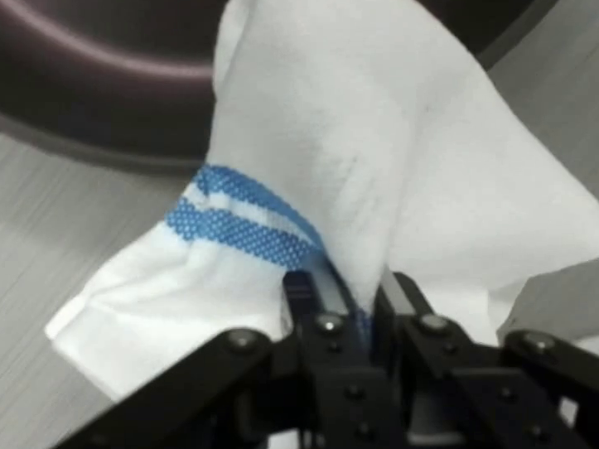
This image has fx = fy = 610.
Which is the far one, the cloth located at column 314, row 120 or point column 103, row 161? Point column 103, row 161.
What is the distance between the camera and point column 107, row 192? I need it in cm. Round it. 26 cm.
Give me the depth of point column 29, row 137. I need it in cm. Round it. 19 cm.
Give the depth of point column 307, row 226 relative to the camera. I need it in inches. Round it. 6 in.
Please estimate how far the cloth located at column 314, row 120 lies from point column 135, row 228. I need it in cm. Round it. 14 cm.
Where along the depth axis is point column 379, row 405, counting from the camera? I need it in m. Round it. 0.10 m.
